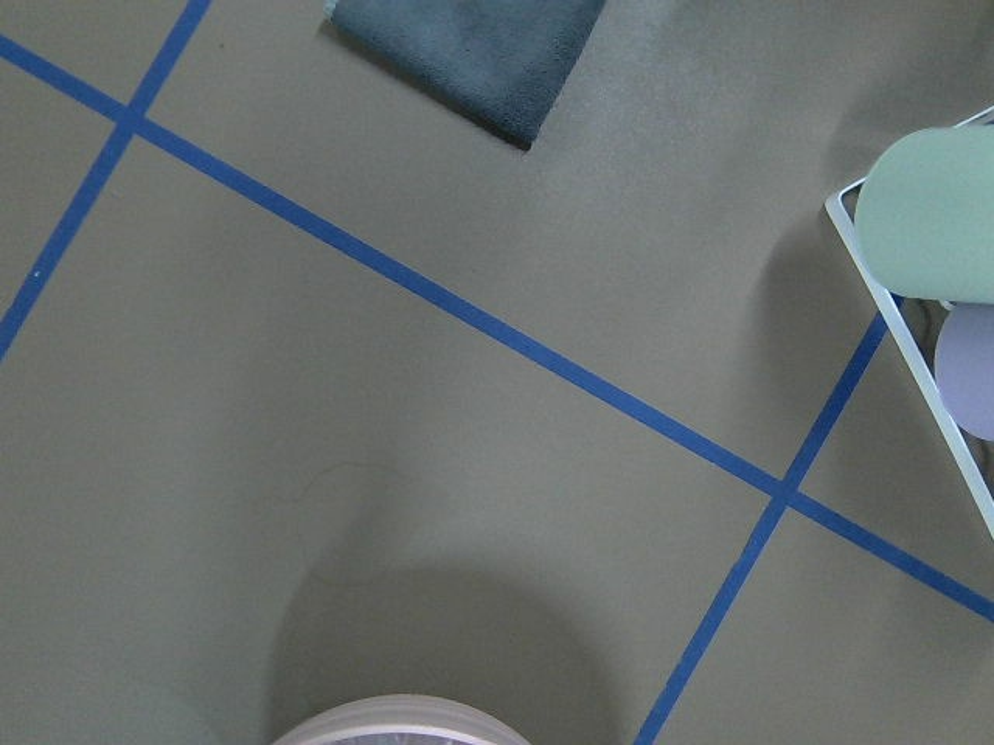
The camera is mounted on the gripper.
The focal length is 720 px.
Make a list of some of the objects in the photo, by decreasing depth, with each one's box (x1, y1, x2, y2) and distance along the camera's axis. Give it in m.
dark gray cloth: [328, 0, 604, 146]; 0.370 m
green cup: [854, 126, 994, 303]; 0.308 m

